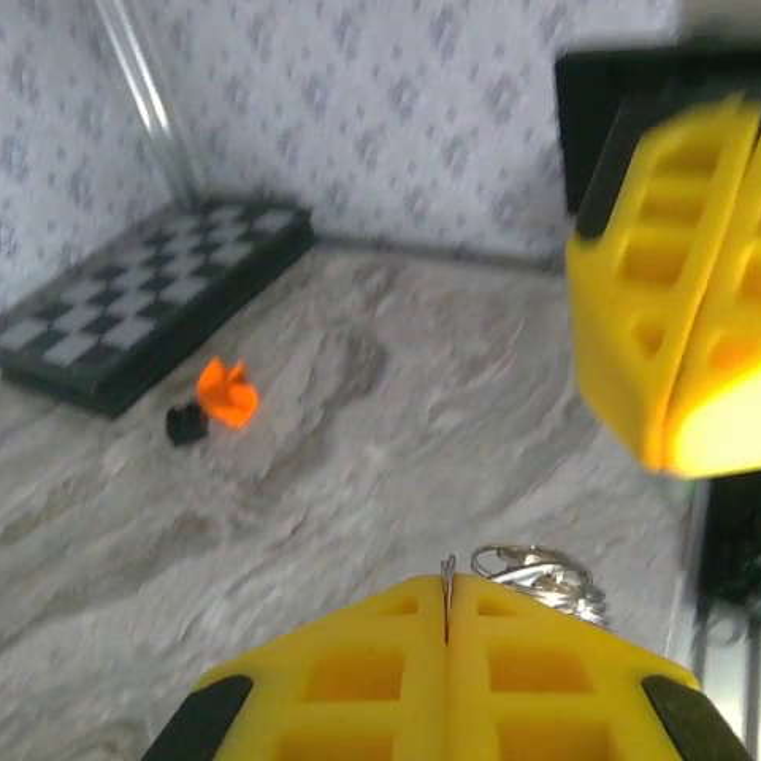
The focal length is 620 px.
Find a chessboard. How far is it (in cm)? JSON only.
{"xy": [113, 328], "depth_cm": 62.6}
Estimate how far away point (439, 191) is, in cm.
75.7
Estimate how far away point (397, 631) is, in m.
0.074
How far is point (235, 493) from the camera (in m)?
0.501
